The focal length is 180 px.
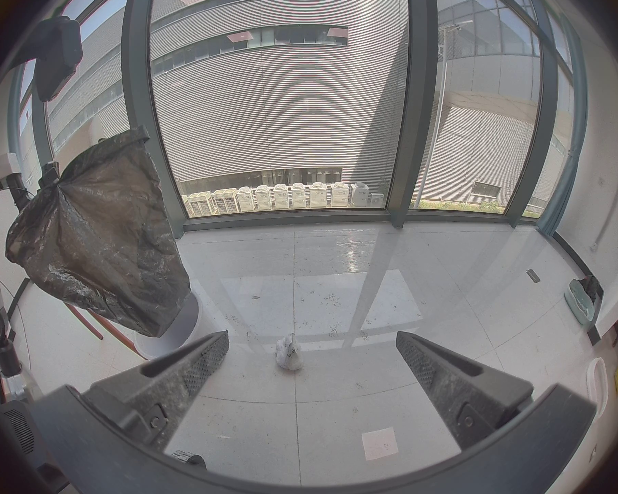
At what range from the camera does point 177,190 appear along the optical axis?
1.027 metres

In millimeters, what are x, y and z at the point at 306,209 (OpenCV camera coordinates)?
(-20, -255, 1202)

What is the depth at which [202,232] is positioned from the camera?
1169 mm

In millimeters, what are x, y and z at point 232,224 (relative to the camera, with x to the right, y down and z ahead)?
(-534, -156, 1171)

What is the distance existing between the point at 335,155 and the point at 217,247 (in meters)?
0.907

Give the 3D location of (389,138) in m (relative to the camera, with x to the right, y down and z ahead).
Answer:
(0.480, -0.649, 0.899)

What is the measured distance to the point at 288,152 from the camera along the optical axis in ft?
3.108

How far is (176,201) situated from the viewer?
3.482 feet

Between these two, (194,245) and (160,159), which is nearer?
(160,159)

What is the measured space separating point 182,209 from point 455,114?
1.990 metres

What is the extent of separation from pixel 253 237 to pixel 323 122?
792 millimetres

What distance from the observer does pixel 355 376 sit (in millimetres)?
517

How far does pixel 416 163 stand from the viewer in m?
0.837

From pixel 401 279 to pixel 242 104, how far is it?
4.032 feet

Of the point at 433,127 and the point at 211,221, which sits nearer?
the point at 433,127

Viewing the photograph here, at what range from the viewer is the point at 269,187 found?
1.085 m

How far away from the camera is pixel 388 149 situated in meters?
0.941

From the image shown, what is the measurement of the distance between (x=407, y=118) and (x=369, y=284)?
0.926 metres

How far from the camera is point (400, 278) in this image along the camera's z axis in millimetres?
832

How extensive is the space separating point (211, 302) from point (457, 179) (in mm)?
1790

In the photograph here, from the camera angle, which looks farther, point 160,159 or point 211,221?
point 211,221
